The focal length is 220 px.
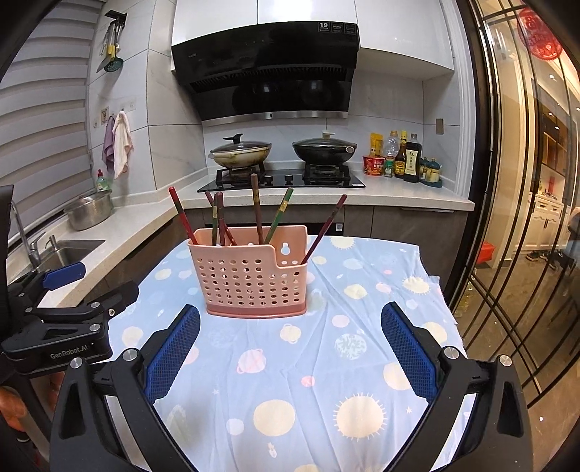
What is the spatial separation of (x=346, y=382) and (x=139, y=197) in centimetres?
107.1

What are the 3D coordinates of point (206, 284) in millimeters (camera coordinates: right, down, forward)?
(-140, 66, 352)

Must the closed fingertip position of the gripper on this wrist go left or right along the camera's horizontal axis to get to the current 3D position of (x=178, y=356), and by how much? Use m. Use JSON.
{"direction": "left", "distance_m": 0.052}

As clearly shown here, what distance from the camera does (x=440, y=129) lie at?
0.94 m

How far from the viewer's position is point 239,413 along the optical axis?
0.22 metres

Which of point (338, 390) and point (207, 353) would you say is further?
point (207, 353)

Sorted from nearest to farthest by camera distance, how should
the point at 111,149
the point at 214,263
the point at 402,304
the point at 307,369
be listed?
the point at 307,369
the point at 214,263
the point at 402,304
the point at 111,149

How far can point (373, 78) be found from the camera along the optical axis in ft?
3.40

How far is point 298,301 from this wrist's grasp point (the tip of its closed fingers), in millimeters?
254

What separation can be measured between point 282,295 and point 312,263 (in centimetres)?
18.0

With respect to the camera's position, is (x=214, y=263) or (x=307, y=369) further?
(x=214, y=263)

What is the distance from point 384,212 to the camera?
848mm

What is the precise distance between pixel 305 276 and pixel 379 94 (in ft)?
4.34

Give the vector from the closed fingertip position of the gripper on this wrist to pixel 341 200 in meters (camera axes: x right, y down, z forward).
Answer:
(0.069, -0.098, 0.175)

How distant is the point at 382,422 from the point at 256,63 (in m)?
1.25

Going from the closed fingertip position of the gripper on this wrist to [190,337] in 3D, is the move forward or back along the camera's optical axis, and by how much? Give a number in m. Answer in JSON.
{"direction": "back", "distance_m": 0.031}

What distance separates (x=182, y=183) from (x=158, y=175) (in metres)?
0.20

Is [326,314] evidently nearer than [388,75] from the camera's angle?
Yes

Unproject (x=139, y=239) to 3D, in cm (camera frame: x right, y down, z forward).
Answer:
(-48.2, -1.4, 59.5)

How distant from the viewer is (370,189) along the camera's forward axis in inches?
34.97

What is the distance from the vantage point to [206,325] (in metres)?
0.36

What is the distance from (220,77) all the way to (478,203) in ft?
4.60

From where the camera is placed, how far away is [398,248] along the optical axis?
0.56 metres

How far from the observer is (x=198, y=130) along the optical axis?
47.16 inches

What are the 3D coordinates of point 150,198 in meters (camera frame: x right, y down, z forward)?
(-0.640, -0.207, 0.868)

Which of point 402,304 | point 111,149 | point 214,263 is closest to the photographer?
point 214,263

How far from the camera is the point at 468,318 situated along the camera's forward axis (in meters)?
0.89
